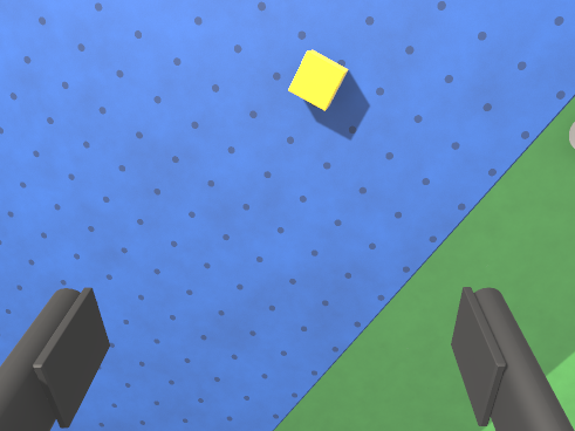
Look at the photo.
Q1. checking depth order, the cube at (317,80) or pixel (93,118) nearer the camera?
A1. Between the cube at (317,80) and pixel (93,118), the lens is nearest to the cube at (317,80).

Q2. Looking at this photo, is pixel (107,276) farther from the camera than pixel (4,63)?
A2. Yes.

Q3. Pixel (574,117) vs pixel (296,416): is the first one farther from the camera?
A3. No.

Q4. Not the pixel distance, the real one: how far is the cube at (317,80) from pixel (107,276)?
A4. In the real scene, the cube at (317,80) and pixel (107,276) are separated by 0.327 metres, point to point.

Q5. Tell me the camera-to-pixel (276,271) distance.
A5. Pixel (276,271) lies at roughly 0.477 metres from the camera.

